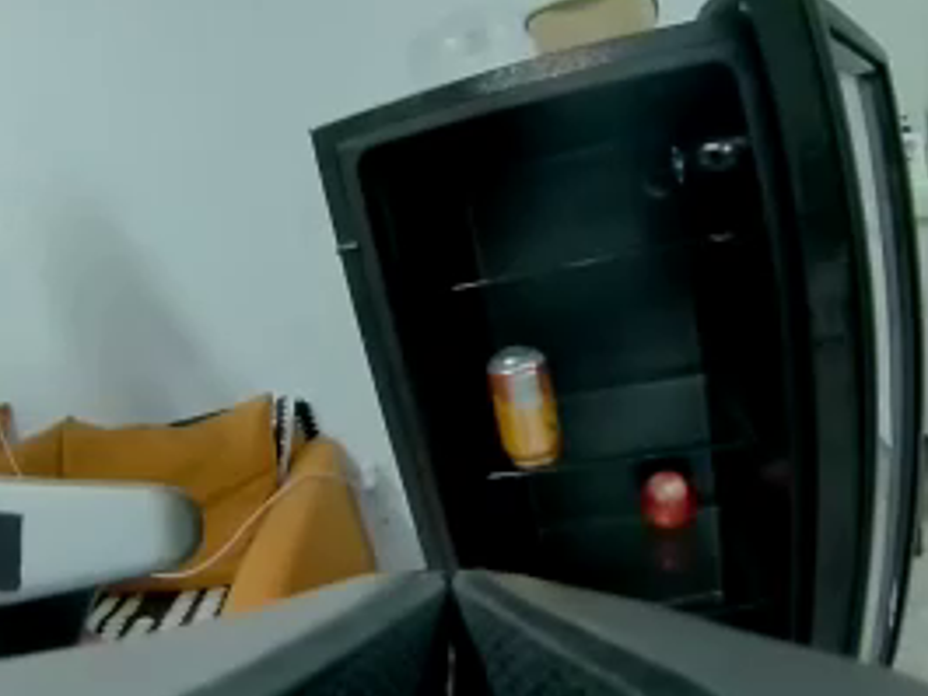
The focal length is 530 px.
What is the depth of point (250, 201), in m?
1.13
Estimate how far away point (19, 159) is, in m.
1.07
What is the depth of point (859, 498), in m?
0.33
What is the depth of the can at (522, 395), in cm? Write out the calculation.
Actual span ≈ 12.9 cm
Endpoints: (513, 346), (537, 466)
Apparent span = √((537 − 513)² + (466 − 346)²) = 122 px
Distance = focal length × actual span ÷ apparent span = 530 × 12.9 ÷ 122 = 56.0 cm
